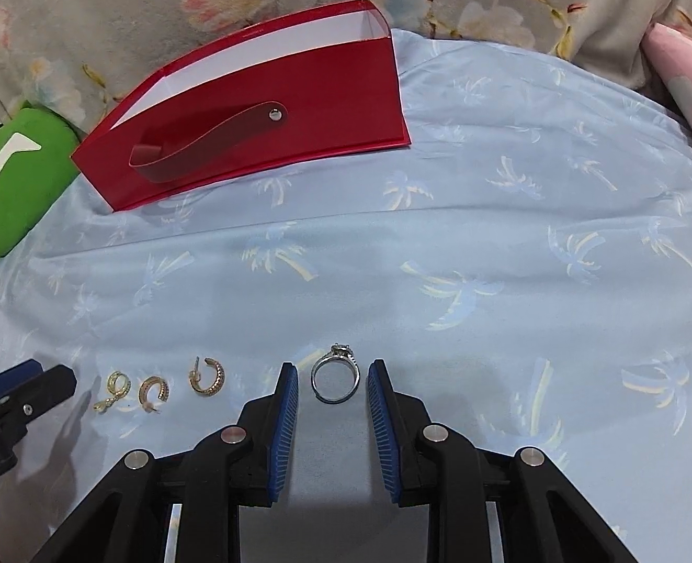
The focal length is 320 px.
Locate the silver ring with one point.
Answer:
(335, 374)

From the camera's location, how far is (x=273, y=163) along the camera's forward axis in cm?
26.0

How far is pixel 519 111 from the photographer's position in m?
0.276

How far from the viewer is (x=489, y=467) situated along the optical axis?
68 millimetres

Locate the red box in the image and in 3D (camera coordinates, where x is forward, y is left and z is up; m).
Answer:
(252, 114), at (0.218, 0.070, 0.128)

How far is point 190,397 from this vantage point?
133 mm

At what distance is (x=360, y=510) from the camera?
93 millimetres

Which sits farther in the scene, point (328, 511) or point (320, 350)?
point (320, 350)

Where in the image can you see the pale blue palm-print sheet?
(488, 266)

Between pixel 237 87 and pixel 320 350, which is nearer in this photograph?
pixel 320 350

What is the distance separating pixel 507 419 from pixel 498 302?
0.182 feet

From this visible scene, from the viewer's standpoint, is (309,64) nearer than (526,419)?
No

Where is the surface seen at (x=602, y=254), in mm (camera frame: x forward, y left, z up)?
(147, -152, 18)

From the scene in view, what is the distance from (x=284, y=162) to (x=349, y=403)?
0.210m

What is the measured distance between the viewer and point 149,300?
18.2 centimetres

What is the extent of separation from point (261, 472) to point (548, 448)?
103mm

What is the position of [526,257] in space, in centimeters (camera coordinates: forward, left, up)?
(15.4, -9.7, 1.4)

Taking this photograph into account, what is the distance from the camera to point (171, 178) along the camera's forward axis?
246 mm

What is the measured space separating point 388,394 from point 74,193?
0.565m

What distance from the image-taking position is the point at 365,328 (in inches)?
5.65
